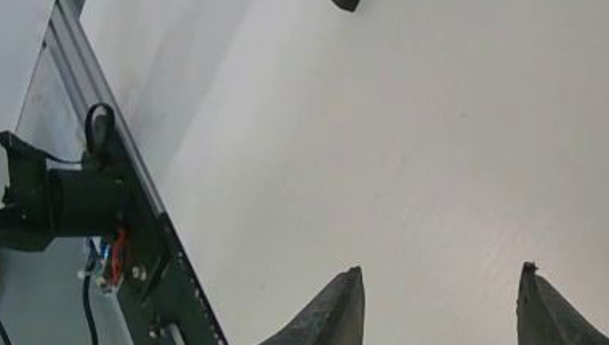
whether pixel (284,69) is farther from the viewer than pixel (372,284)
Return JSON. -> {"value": true}
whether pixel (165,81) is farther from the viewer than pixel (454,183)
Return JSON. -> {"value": true}
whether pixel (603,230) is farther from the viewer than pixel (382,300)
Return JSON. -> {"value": false}
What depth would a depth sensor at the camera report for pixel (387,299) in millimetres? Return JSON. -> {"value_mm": 412}
